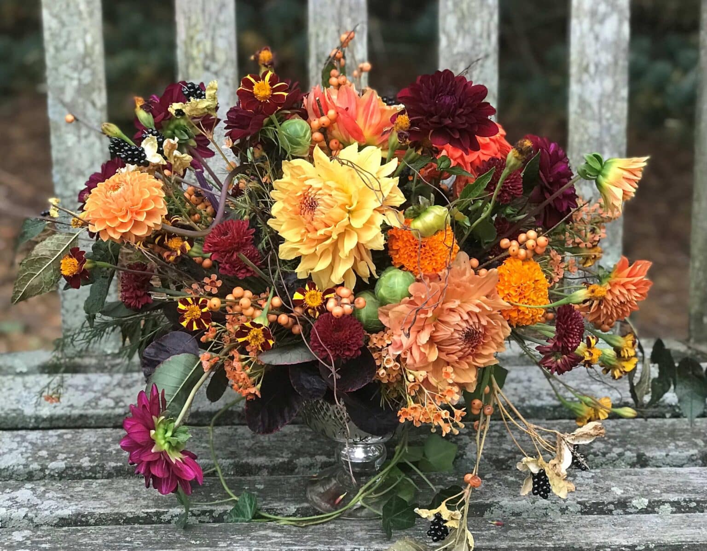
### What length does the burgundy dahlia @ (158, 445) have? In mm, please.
Approx. 86 millimeters.

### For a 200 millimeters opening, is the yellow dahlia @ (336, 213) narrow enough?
Yes.

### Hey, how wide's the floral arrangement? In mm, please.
Approx. 507 millimeters.

